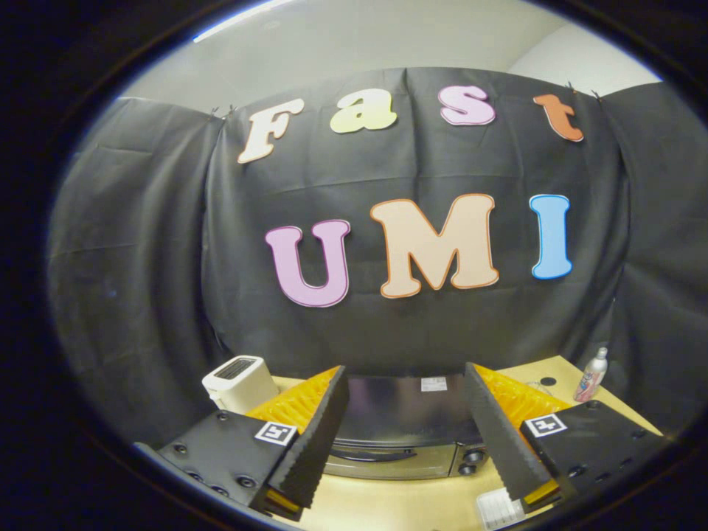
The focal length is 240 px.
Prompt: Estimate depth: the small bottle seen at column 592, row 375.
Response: Roughly 30.0 centimetres.

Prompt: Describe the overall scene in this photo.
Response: A fisheye view shows a two-fingered gripper with black and orange-yellow parts reaching over a pale table. On the table are a toaster oven, a white toaster and a bottle. Behind them hangs a black cloth with colourful letters spelling "Fast UMI".

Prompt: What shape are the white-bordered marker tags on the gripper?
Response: Roughly square

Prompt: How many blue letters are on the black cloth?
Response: There is one blue letter on the cloth.

